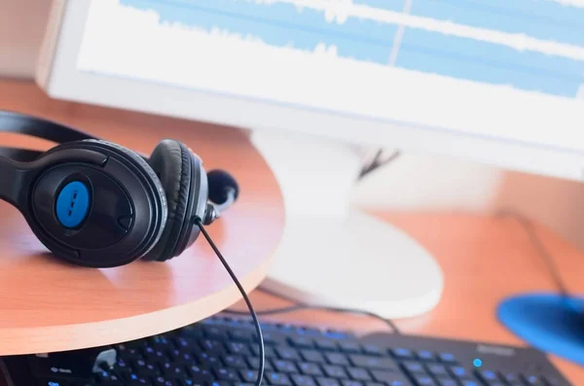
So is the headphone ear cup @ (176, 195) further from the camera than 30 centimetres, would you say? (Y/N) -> Y
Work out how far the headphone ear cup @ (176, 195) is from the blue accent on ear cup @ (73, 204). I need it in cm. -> 7.3
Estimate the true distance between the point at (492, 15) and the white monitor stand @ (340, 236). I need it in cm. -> 28.5
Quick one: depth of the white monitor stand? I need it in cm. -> 119.7
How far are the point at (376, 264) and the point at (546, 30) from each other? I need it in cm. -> 29.1
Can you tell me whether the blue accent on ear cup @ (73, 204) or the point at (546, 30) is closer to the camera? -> blue accent on ear cup @ (73, 204)
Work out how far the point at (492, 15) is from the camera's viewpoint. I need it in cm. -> 107.6
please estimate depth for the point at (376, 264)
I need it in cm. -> 116.8
